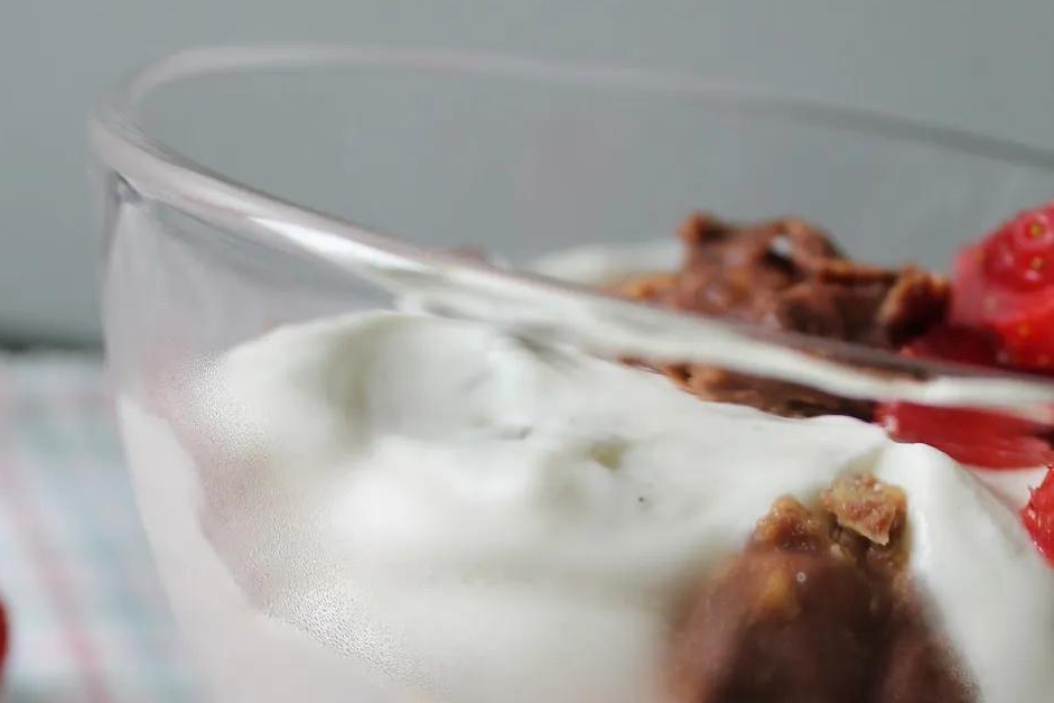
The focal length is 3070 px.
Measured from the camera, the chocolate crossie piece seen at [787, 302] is 13 inches away.
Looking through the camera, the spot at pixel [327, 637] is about 11 inches away.
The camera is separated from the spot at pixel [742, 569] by 10 inches.
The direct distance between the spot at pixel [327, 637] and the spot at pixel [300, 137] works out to 5 inches.
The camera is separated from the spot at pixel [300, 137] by 16 inches.
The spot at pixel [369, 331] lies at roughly 11 inches from the camera.
